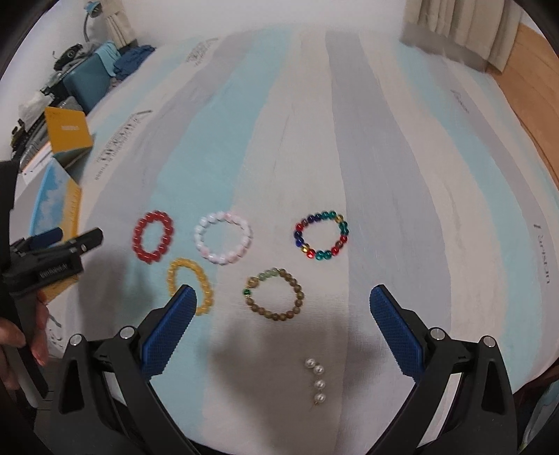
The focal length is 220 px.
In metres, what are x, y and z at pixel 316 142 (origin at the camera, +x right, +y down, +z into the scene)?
(0.051, -0.143, 0.337)

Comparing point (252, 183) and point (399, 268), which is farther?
point (252, 183)

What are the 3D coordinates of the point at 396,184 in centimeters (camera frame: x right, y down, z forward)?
(16.7, -6.6, 29.1)

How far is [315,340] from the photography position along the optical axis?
0.663 feet

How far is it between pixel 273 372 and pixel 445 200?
345 mm

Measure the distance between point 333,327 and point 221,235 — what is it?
0.554 ft

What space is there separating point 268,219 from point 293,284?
0.087m

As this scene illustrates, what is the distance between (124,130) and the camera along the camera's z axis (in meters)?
0.413

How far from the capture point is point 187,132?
0.370m

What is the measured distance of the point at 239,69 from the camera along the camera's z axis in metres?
0.519

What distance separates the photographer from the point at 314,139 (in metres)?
0.341

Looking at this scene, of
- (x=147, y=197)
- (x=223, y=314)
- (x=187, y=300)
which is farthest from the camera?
(x=147, y=197)

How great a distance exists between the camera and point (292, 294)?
22.4 centimetres

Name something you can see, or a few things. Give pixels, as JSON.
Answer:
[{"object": "brown bead bracelet", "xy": [274, 293]}]

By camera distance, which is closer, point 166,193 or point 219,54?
point 166,193

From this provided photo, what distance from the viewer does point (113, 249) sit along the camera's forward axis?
0.826 ft

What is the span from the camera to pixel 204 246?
24.4 cm

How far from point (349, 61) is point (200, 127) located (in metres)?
0.544
